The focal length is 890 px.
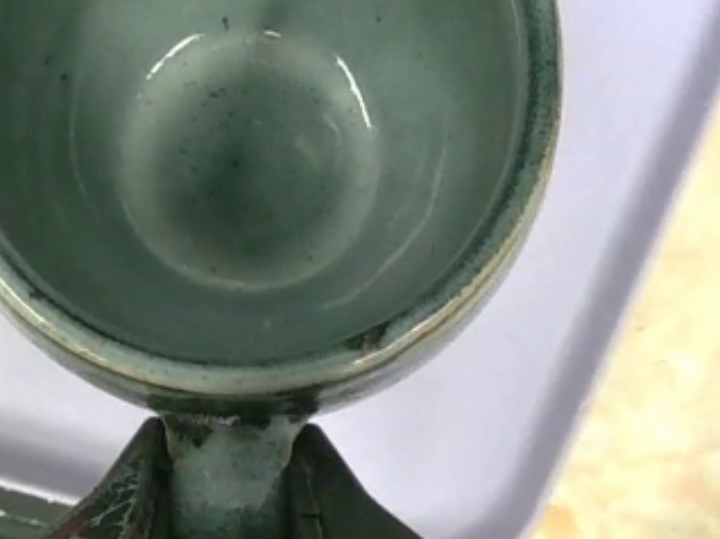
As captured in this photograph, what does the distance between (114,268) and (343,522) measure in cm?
5.2

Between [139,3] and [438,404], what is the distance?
0.149m

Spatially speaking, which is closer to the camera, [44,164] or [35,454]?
[44,164]

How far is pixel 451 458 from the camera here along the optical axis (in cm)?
24.8

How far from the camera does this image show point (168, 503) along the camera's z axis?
0.118 meters

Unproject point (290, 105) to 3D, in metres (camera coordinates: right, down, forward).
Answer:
(-0.011, -0.025, 0.137)

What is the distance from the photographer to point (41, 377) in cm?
22.2

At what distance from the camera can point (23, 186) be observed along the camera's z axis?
0.383 ft

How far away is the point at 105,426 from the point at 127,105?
12.0cm

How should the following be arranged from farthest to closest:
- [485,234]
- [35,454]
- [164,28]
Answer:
[35,454] → [164,28] → [485,234]

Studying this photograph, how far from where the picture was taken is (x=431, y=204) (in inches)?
5.00

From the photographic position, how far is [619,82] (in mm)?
239

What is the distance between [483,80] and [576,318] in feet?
0.460

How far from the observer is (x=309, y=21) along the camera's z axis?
134 millimetres

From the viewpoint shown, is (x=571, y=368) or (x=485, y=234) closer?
(x=485, y=234)

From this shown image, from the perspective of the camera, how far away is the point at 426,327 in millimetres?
106

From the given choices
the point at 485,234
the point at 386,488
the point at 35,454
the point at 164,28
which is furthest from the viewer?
the point at 386,488

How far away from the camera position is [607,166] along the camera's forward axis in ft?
0.794

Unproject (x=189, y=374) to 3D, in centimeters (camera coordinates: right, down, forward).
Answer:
(-2.1, 1.3, 10.4)

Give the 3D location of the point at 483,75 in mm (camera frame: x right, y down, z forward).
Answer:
(16, -25, 120)

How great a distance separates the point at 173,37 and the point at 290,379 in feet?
0.193

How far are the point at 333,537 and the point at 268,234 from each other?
2.15 inches

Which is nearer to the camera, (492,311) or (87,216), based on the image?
(87,216)
